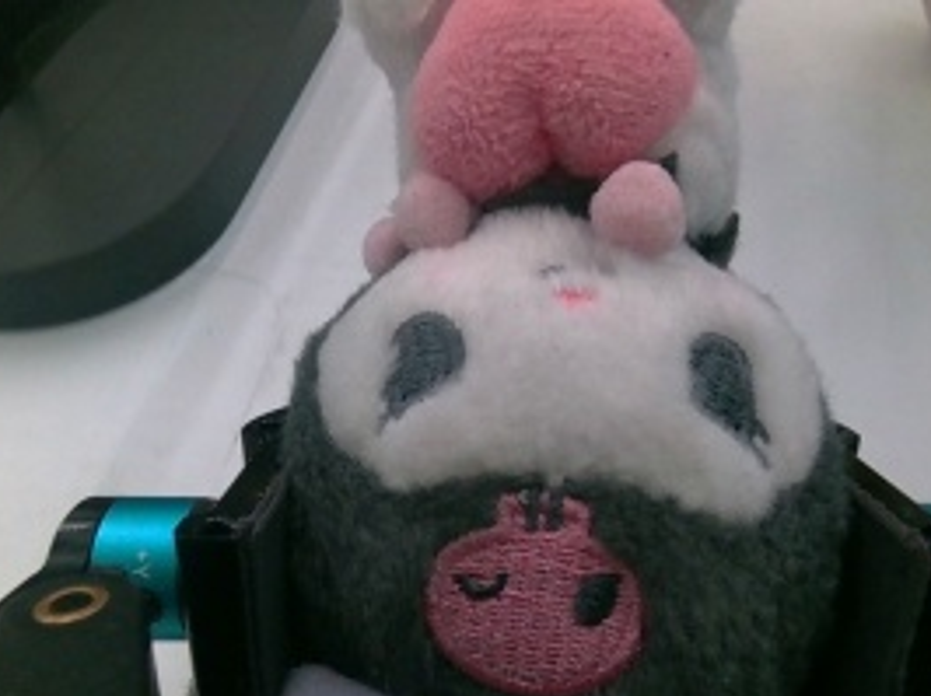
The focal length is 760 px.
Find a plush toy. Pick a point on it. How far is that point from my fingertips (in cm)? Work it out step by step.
Where the fingertips would meet: pixel (530, 469), depth ≈ 11.4 cm
Plush toy: pixel (561, 96), depth ≈ 6.7 cm
Forward = object depth - fingertip depth = 6.7 - 11.4 = -4.7 cm
Right of the fingertips ≈ -0.1 cm
Down from the fingertips ≈ -3.6 cm
Distance = √(forward² + right² + down²) = √((-4.7)² + (-0.1)² + (-3.6)²) = 5.9 cm
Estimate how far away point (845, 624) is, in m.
0.07
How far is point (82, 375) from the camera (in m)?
0.27
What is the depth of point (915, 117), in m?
0.34
